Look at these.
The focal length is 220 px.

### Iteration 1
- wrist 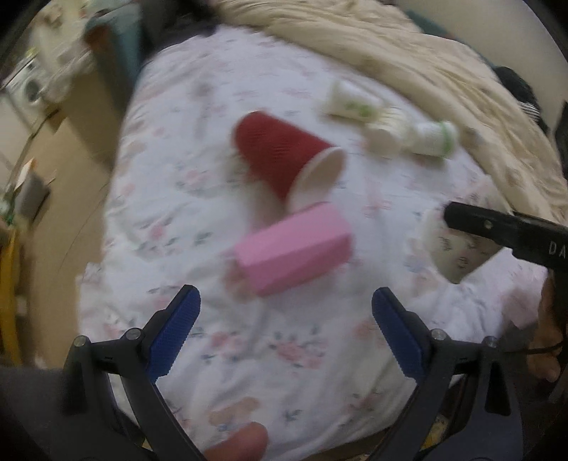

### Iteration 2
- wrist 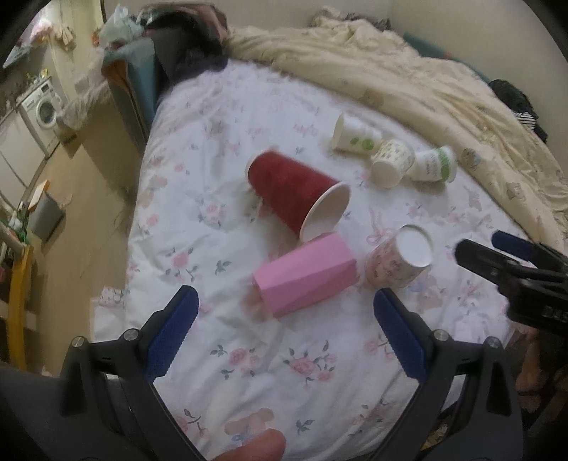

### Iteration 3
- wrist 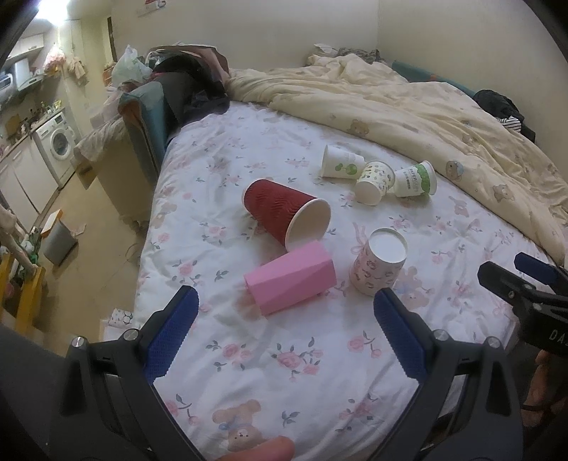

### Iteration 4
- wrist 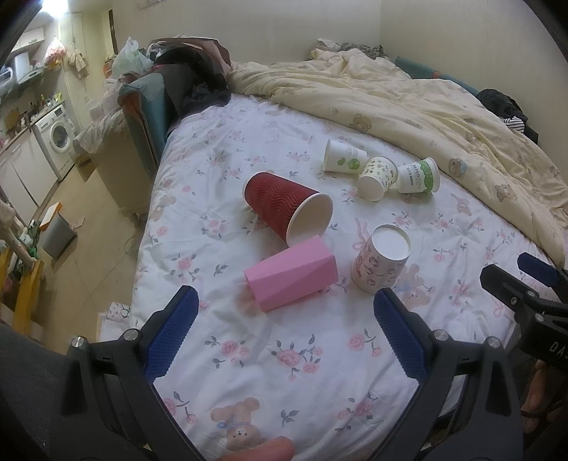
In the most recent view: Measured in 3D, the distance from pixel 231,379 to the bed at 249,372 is 2.0cm.
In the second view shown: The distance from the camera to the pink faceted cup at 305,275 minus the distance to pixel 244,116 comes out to -22.6cm.
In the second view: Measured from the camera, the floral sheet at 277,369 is 19.0cm away.
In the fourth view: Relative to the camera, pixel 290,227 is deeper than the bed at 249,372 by 6.4cm.
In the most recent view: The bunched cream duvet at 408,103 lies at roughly 65.4cm from the camera.
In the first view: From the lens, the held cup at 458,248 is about 11.7cm away.
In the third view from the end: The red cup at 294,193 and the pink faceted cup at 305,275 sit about 8.8cm from each other.
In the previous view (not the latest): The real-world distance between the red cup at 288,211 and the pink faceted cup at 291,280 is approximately 8.7cm.
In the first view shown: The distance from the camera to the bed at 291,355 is 18.0cm.
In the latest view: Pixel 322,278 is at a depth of 23.7cm.
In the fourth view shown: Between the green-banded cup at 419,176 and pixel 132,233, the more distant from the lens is pixel 132,233.
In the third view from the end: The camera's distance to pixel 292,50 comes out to 54.1cm.
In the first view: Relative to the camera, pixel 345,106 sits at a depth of 30.3cm.
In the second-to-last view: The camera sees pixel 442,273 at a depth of 27.2cm.
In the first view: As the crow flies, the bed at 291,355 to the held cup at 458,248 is 16.8cm.
